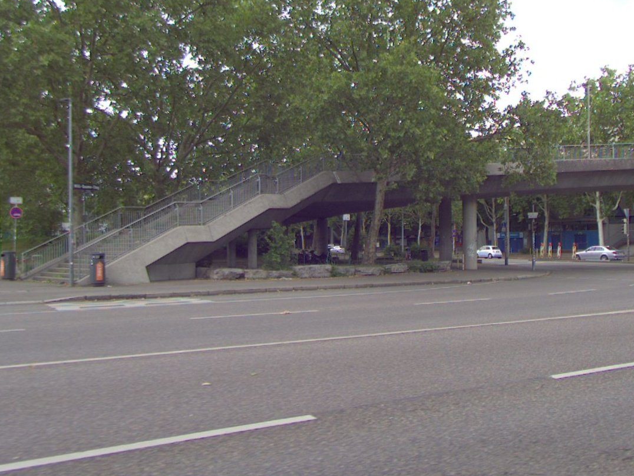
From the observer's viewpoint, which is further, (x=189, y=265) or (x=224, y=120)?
(x=224, y=120)

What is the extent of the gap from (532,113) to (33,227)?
3742 cm

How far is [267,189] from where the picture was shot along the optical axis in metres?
25.4

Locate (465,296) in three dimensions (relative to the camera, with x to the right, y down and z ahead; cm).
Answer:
(394, 149, 1546)

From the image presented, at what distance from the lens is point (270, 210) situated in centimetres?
2608

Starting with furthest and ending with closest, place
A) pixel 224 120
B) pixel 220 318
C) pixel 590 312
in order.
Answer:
pixel 224 120, pixel 590 312, pixel 220 318

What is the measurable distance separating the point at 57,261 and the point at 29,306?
1011 cm

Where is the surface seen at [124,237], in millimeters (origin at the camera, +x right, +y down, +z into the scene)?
(-7629, -30, 22953)

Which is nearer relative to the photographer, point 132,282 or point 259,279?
point 132,282

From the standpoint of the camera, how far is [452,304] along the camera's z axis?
43.8ft

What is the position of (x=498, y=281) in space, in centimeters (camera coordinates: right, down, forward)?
(679, 156, 2169)

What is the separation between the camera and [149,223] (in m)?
25.9

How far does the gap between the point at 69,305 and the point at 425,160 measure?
590 inches

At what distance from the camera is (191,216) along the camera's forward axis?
25.0m

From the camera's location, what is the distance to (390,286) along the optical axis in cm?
1929

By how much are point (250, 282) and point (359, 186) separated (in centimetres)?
1326

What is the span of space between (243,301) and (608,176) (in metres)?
28.1

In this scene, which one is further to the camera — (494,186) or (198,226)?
(494,186)

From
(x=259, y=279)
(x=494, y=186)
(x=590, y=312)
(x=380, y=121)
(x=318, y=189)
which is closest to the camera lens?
(x=590, y=312)

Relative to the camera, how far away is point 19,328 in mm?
9256

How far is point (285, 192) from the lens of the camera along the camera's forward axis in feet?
86.0

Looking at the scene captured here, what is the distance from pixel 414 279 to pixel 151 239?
33.7 ft

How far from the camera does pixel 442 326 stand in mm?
9533
